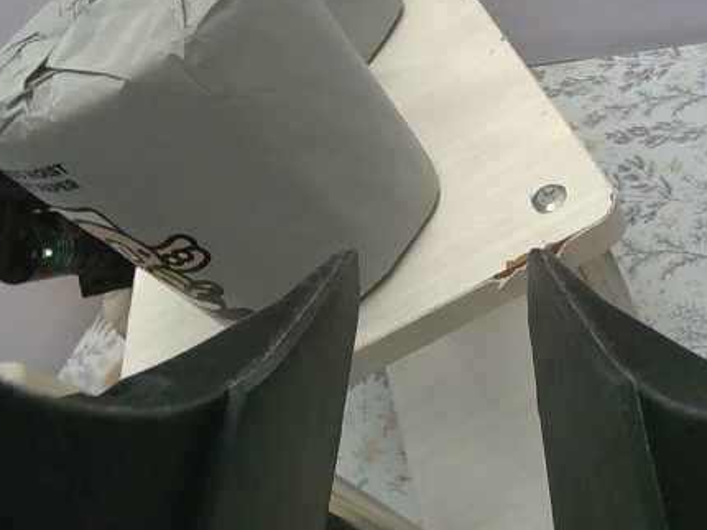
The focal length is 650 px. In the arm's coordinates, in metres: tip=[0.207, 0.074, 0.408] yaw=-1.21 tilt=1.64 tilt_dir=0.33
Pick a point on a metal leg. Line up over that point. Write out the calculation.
Metal leg: pixel (360, 520)
Spot straight below the gripper: below the picture
Gap right in the picture ~ -0.131 m
Gap up in the picture ~ 0.011 m
Picture right, in the arm's axes = (cos(yaw), sin(yaw)) = (cos(-1.21), sin(-1.21)) = (0.353, -0.936)
Picture up, in the arm's axes = (-sin(yaw), cos(yaw)) = (0.936, 0.353)
Move = gap right * picture right + gap up * picture up = -0.131 * (0.353, -0.936) + 0.011 * (0.936, 0.353) = (-0.036, 0.126) m
New position = tip + move = (0.207, 0.074) + (-0.036, 0.126) = (0.171, 0.200) m
Distance to move = sqrt((-0.036)**2 + 0.126**2) = 0.131 m
Lined up to begin with (within 0.02 m)? 0.131 >= 0.02, so no
